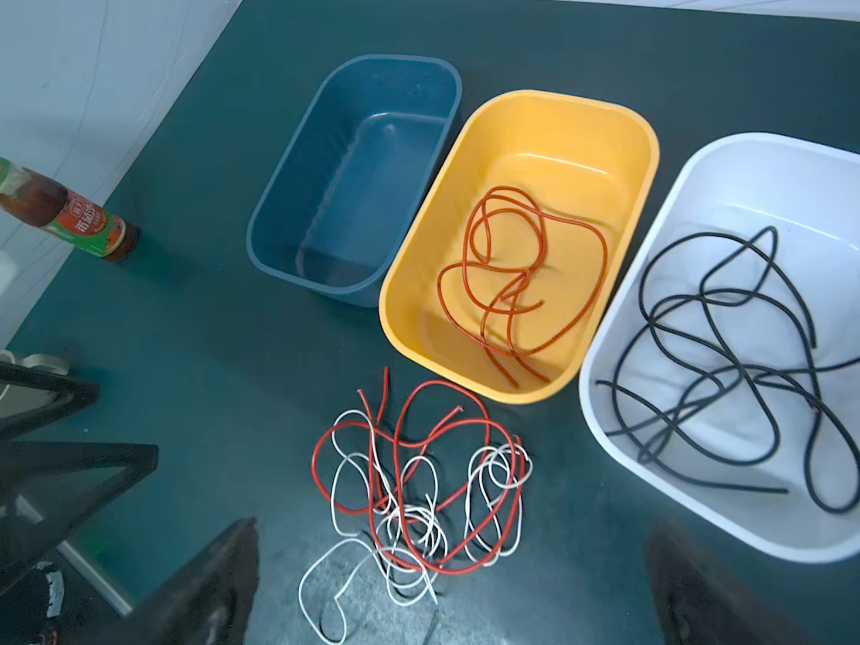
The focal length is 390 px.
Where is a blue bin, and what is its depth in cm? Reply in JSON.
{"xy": [345, 190], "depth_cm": 45.6}
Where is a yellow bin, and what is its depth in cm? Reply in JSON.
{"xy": [572, 148], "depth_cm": 38.7}
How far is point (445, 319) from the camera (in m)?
0.370
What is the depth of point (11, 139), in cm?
47.5
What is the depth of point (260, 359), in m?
0.409
